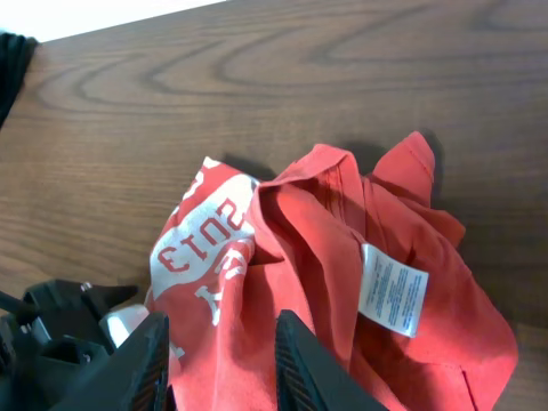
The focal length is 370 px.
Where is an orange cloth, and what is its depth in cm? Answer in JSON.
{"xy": [323, 210], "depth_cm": 20.4}
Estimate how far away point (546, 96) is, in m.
0.265
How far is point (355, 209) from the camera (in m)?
0.219
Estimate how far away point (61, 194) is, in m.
0.416
